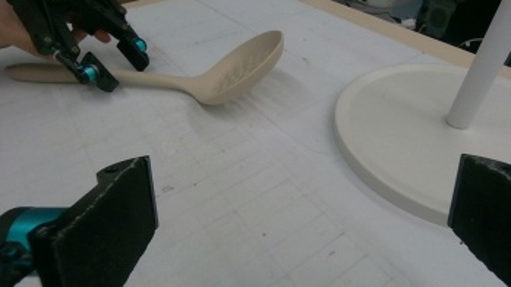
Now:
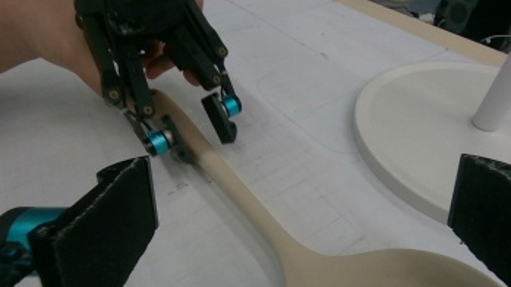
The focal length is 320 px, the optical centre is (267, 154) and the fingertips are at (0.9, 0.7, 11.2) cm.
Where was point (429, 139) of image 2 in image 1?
[407, 138]
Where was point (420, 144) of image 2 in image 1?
[398, 143]
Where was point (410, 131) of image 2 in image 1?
[388, 130]
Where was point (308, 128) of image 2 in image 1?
[290, 130]
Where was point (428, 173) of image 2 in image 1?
[406, 171]
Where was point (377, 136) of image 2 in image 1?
[356, 136]
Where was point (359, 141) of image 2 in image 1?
[339, 141]
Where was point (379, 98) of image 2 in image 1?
[359, 100]
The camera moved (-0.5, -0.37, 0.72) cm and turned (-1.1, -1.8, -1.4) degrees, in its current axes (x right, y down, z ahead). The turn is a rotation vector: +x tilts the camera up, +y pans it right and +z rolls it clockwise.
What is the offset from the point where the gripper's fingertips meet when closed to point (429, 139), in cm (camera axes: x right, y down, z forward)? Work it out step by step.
In image 1: (407, 138)
Lens distortion: small, but the shift is too small to rely on once the turn is undone
Depth by eye ~ 24.4 cm
Right of the camera ~ 12.5 cm
Down from the camera ~ -1.1 cm
From the fingertips = (right, down, depth) - fingertips = (12.5, -1.1, 24.4) - (0.9, 0.7, 11.2) = (11.6, -1.8, 13.2) cm
Would closing now pinch that exact spot? no
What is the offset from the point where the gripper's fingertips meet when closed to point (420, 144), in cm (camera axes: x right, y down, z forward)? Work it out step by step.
In image 1: (398, 143)
Lens distortion: small, but the shift is too small to rely on once the turn is undone
Depth by eye ~ 24.1 cm
Right of the camera = (x - centre x) * depth / focal length = (420 - 267) * 24.1 / 320 = 11.5 cm
Down from the camera = (y - centre y) * depth / focal length = (144 - 154) * 24.1 / 320 = -0.8 cm
From the fingertips = (right, down, depth) - fingertips = (11.5, -0.8, 24.1) - (0.9, 0.7, 11.2) = (10.6, -1.5, 12.9) cm
Would closing now pinch that exact spot? no
